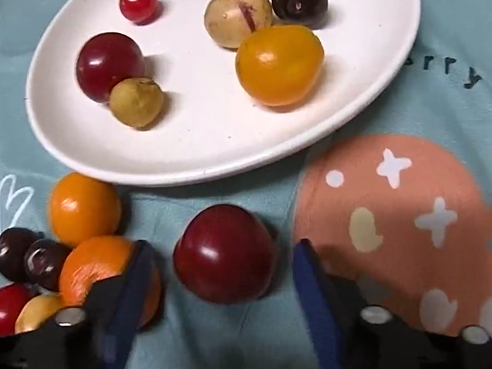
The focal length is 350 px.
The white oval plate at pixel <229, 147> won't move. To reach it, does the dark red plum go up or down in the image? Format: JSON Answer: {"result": "up"}
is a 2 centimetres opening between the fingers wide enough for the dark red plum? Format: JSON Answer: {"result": false}
